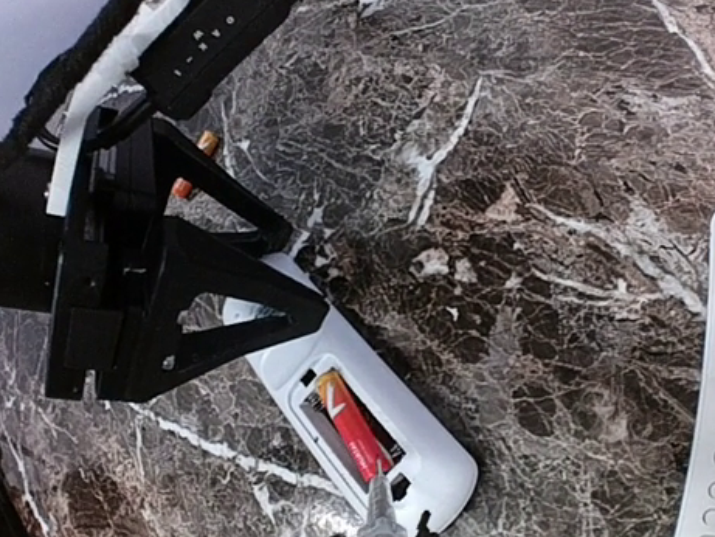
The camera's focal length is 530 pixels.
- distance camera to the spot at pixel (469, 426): 181 mm
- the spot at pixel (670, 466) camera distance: 139 mm
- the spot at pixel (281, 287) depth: 180 mm
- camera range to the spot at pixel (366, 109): 247 mm
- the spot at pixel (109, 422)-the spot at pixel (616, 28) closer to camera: the spot at pixel (616, 28)
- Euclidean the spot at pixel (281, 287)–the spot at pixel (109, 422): 209 mm
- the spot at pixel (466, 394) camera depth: 185 mm
